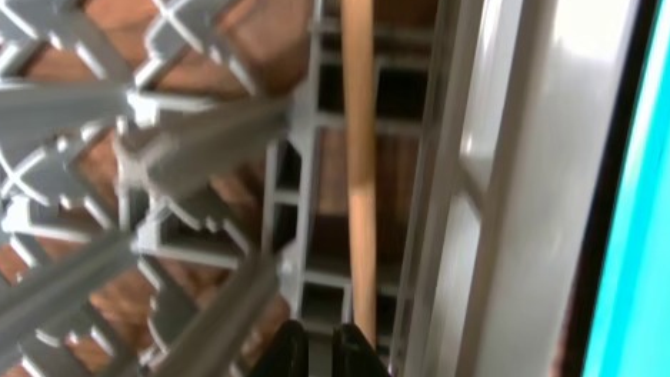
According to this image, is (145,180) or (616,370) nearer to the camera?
(145,180)

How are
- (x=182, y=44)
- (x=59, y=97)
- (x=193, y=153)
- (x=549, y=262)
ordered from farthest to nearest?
1. (x=182, y=44)
2. (x=59, y=97)
3. (x=193, y=153)
4. (x=549, y=262)

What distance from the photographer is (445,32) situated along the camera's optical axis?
13.0 cm

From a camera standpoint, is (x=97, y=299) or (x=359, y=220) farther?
(x=97, y=299)

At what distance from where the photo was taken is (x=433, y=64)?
131 mm

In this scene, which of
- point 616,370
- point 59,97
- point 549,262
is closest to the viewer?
point 549,262

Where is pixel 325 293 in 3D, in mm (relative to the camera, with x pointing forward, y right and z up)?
(160, -4, -36)

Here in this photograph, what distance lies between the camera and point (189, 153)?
0.079m

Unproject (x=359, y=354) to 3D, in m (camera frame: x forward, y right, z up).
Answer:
(0.078, 0.004, -0.028)

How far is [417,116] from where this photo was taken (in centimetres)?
13.9

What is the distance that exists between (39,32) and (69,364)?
0.136 metres

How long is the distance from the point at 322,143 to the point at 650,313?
0.403ft

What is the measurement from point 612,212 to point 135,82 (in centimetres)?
15.6

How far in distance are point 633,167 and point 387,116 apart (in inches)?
2.80

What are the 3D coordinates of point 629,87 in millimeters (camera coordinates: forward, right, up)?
(136, 85, 29)

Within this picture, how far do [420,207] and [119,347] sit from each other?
0.417ft

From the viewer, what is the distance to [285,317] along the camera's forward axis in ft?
0.545

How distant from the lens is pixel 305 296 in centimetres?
16.0

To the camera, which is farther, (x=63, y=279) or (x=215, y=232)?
(x=215, y=232)

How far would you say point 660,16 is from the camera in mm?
122

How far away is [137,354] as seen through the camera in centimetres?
18.0

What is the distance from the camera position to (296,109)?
0.462 feet

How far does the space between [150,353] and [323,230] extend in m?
0.083
